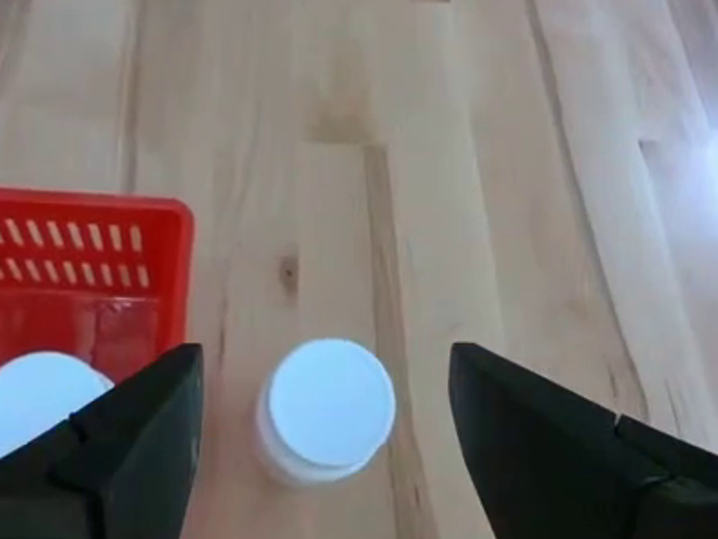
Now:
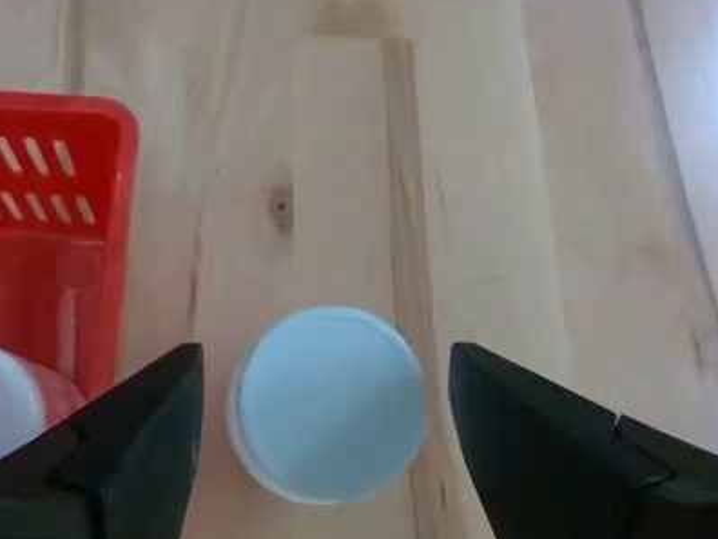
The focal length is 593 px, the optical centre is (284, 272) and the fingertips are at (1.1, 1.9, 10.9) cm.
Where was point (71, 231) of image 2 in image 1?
[129, 292]
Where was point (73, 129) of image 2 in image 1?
[146, 219]
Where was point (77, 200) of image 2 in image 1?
[138, 269]
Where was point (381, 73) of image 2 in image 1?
[363, 173]
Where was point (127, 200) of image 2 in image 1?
[185, 271]
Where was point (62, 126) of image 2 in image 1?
[139, 217]
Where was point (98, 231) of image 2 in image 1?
[153, 292]
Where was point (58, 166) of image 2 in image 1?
[130, 244]
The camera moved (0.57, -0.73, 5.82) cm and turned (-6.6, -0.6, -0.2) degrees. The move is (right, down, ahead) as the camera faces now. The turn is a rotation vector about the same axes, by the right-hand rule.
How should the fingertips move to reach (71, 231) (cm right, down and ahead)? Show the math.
Match in image 1: (129, 292)
Lens distortion: small
Without the rotation = (129, 292) rotated by (6.6, 0.6, 0.2) degrees = (135, 223)
Disparity in x = 135 - 71 = 64 px
Pixels from centre = 135 - 284 = -149 px
Depth = (focal length * move right - pixels from centre * move ahead) / disparity = (593 * 0.57 - (-149) * 5.82) / 64 = (338.01 - (-867.18)) / 64 = 1205.19 / 64 = 18.8 cm
Right of the camera = (x - centre x) * depth / focal length = (71 - 284) * 18.8 / 593 = -6.8 cm
Down from the camera = (y - centre y) * depth / focal length = (231 - 272) * 18.8 / 593 = -1.3 cm
From the fingertips = (right, down, depth) - fingertips = (-6.8, -1.3, 18.8) - (1.1, 1.9, 10.9) = (-7.9, -3.2, 7.9) cm
Would the fingertips close on that exact spot? no
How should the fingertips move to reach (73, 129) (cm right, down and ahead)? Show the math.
Match in image 1: (146, 219)
Lens distortion: small
Without the rotation = (146, 219) rotated by (6.6, 0.6, 0.2) degrees = (151, 149)
Disparity in x = 151 - 73 = 78 px
Pixels from centre = 151 - 284 = -133 px
Depth = (focal length * move right - pixels from centre * move ahead) / disparity = (593 * 0.57 - (-133) * 5.82) / 78 = (338.01 - (-774.06)) / 78 = 1112.07 / 78 = 14.3 cm
Right of the camera = (x - centre x) * depth / focal length = (73 - 284) * 14.3 / 593 = -5.1 cm
Down from the camera = (y - centre y) * depth / focal length = (129 - 272) * 14.3 / 593 = -3.4 cm
From the fingertips = (right, down, depth) - fingertips = (-5.1, -3.4, 14.3) - (1.1, 1.9, 10.9) = (-6.2, -5.3, 3.4) cm
Would the fingertips close on that exact spot? no
